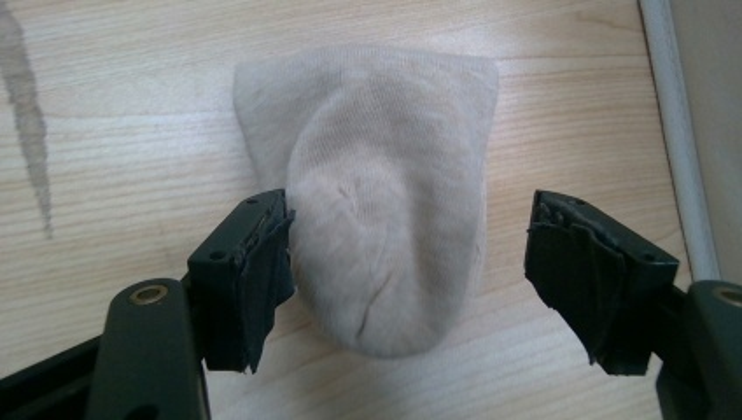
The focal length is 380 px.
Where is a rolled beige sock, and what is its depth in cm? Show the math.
Position in the image: (385, 237)
Edges: (340, 341), (369, 45)
Size in the image = sqrt((369 - 340)^2 + (341 - 45)^2) = 297 px
True size ≈ 8.4 cm
Distance from the camera = focal length * true size / size in the image = 380 * 8.4 / 297 = 10.7 cm
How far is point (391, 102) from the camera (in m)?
0.105
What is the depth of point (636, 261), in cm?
6.8
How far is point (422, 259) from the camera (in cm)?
11.8
